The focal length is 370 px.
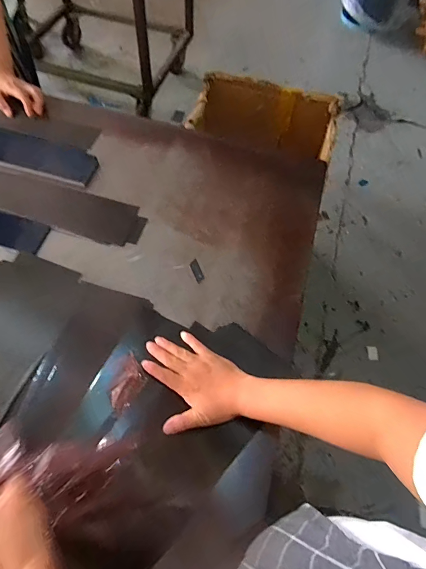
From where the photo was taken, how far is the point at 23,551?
1.187 ft

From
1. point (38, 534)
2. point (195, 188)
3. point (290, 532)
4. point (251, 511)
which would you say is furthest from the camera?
point (195, 188)

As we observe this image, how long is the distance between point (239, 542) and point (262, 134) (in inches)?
44.26

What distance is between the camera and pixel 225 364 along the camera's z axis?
1.835 feet

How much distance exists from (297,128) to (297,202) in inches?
23.17

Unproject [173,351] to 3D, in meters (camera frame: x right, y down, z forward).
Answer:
(-0.062, 0.102, 0.577)

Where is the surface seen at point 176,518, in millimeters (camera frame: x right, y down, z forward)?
(-48, 304, 494)

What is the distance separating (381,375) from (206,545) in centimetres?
115.7

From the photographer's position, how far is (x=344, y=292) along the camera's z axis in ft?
5.266

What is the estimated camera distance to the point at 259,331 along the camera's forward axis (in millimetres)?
619

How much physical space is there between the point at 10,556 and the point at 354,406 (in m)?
0.373

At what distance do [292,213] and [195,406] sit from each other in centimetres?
41.2

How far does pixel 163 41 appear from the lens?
7.140 ft

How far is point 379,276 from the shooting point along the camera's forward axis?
66.02 inches

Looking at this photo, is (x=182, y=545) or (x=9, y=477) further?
(x=182, y=545)

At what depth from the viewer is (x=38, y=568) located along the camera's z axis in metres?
0.355

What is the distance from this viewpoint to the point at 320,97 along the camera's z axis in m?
1.148

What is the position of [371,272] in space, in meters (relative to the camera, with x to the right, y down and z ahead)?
(0.711, -0.055, 1.707)

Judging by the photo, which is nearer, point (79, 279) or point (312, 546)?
point (312, 546)

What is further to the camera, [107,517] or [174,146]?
[174,146]

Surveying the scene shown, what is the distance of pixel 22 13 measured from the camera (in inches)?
79.25

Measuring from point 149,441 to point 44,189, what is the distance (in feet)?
1.687

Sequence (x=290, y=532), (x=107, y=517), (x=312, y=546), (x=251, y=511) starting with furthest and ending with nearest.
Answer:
(x=251, y=511), (x=107, y=517), (x=290, y=532), (x=312, y=546)
